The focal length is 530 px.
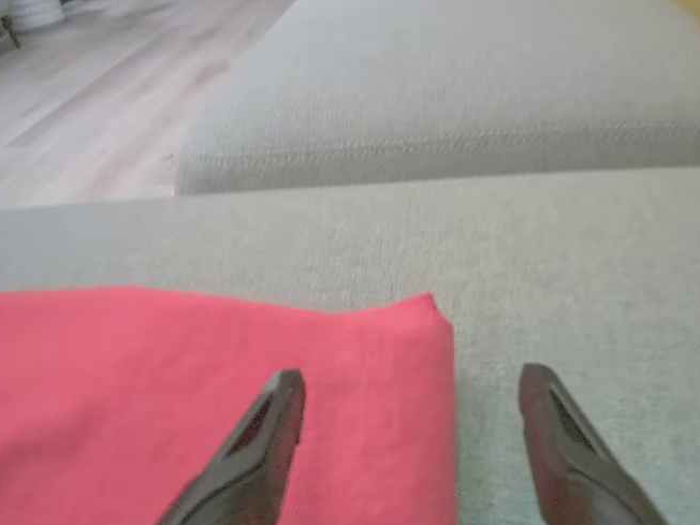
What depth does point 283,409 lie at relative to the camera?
0.310 ft

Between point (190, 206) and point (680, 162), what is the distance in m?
0.374

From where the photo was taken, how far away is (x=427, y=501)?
0.114m

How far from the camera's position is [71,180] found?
136.7 cm

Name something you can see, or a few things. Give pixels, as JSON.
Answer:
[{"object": "red garment", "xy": [91, 450]}]

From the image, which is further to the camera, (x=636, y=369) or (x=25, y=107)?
(x=25, y=107)

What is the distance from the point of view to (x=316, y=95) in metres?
0.513

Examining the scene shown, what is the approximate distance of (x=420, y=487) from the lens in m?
0.116

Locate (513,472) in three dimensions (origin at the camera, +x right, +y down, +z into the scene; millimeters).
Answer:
(46, 59, 139)

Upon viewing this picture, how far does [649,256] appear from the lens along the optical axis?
21.4 centimetres

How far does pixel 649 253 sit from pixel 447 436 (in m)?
0.142

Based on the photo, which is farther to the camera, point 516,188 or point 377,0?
point 377,0

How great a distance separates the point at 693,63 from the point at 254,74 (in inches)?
16.41

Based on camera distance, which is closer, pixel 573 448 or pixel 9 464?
pixel 573 448

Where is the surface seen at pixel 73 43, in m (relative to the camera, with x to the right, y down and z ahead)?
(-1.209, -0.952, 2.596)

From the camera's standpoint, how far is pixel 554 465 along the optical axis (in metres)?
0.077

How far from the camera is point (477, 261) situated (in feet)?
0.751

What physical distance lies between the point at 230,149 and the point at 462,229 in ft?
0.980
